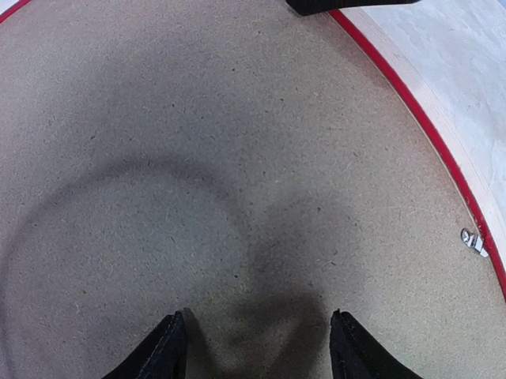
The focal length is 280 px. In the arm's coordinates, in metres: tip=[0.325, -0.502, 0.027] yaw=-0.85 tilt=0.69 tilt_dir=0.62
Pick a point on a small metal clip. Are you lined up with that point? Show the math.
Small metal clip: pixel (473, 241)
Going straight down, the gripper lands at: (255, 323)
Error right in the image ~ 0.115 m
Error up in the image ~ 0.025 m
Image right, in the arm's axes = (cos(yaw), sin(yaw)) = (cos(-0.85), sin(-0.85)) = (0.660, -0.751)
Image up, in the arm's axes = (-sin(yaw), cos(yaw)) = (0.751, 0.660)
Move = error right * image right + error up * image up = 0.115 * (0.660, -0.751) + 0.025 * (0.751, 0.660) = (0.095, -0.070) m
New position = tip + move = (0.325, -0.502) + (0.095, -0.070) = (0.420, -0.572) m
Distance to move = sqrt(0.095**2 + (-0.070)**2) = 0.118 m
Lined up (within 0.02 m)? 0.118 >= 0.02, so no
